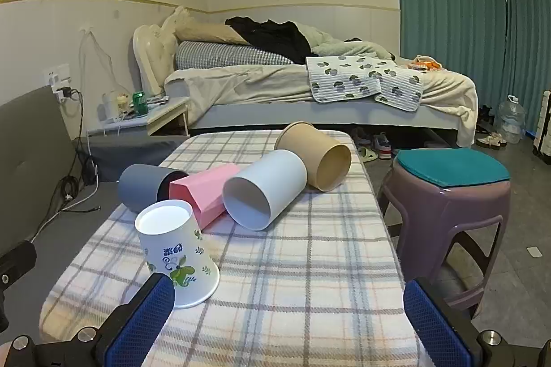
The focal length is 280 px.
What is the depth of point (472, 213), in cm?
49.2
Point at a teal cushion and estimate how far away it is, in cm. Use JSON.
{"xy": [445, 168], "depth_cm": 55.1}
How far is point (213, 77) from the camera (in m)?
1.47
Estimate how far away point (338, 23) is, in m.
2.47
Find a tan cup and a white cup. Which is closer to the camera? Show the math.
Tan cup: pixel (326, 157), depth ≈ 37.1 cm
White cup: pixel (169, 234), depth ≈ 20.0 cm
Compare the depths: 20.0 < 37.1
Closer: white cup
